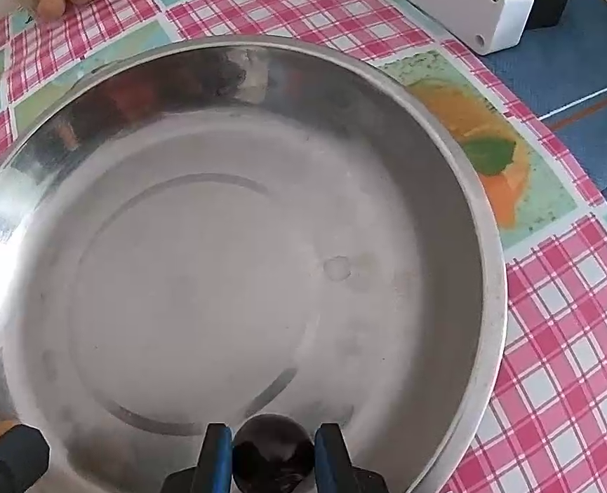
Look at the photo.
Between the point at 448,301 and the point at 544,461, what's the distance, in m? 0.074m
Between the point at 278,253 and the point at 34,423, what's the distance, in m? 0.132m
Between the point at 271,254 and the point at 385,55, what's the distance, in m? 0.134m
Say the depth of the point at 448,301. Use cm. 14.2cm
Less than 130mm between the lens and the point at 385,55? nope
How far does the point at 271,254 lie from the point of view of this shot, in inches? 6.9in
